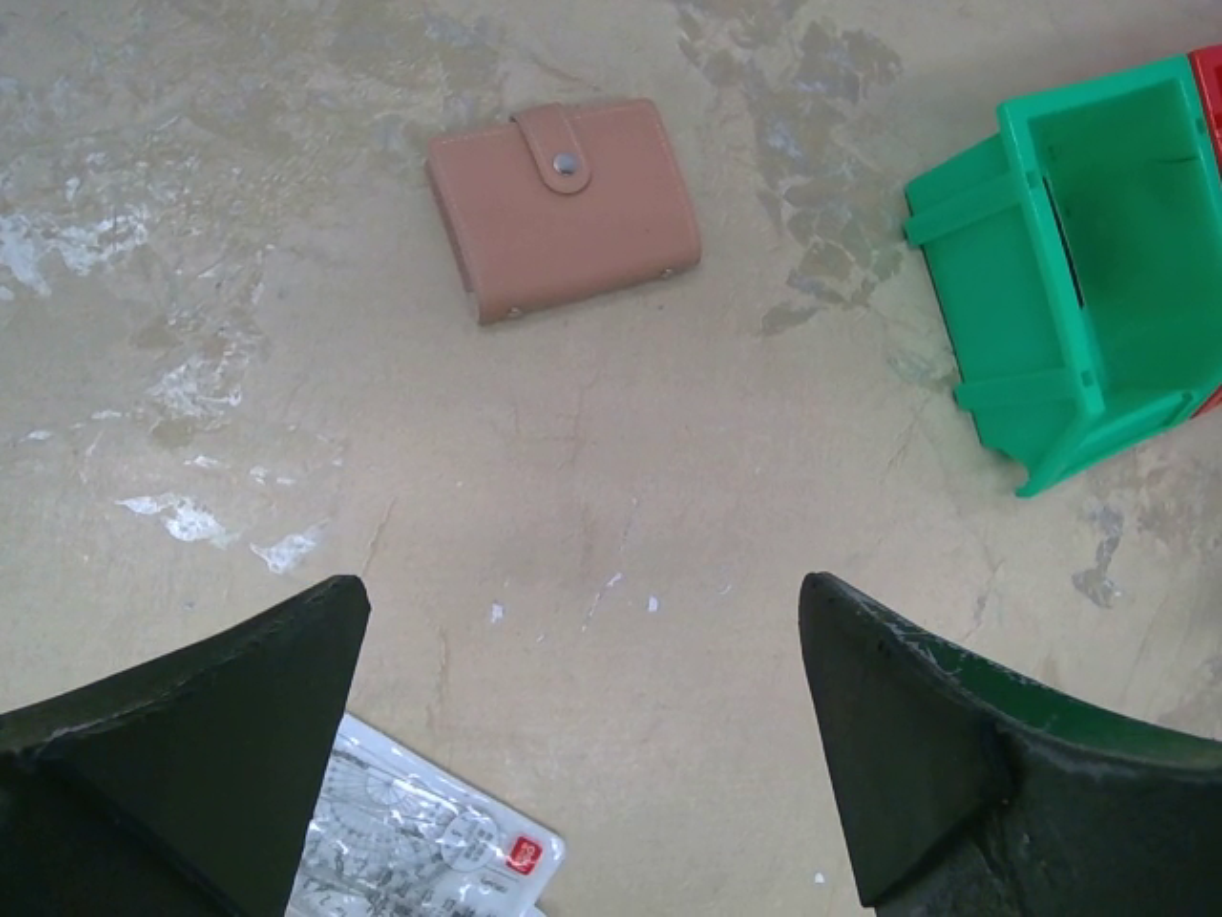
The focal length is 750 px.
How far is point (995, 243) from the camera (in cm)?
34.2
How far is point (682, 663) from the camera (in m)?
0.344
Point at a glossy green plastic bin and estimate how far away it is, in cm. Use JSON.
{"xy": [978, 287], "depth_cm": 36.2}
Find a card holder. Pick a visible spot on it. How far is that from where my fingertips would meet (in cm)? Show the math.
Where the fingertips would meet: pixel (579, 590), depth ≈ 14.8 cm
Card holder: pixel (564, 207), depth ≈ 30.8 cm
Ahead = object depth - fingertip depth = 30.8 - 14.8 = 16.0 cm
Right of the fingertips ≈ -1.5 cm
Down from the fingertips ≈ -13.2 cm
Total distance = sqrt(ahead^2 + right^2 + down^2) = sqrt(16.0^2 + (-1.5)^2 + (-13.2)^2) = 20.8 cm
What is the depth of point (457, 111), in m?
0.318
